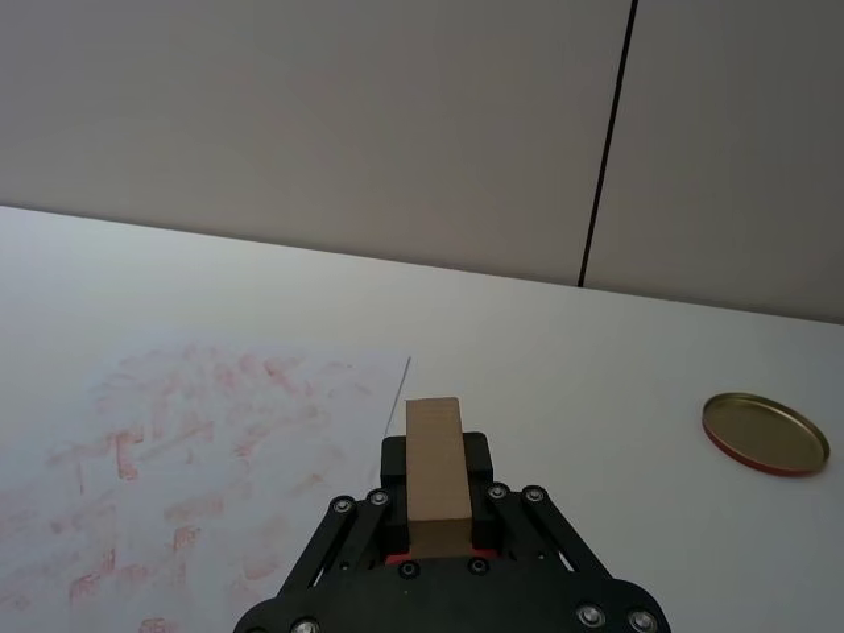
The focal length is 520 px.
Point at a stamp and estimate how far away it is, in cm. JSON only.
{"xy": [433, 472], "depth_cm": 15.0}
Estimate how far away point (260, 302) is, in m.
0.44
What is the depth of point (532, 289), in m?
0.47
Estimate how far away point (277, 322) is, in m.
0.42
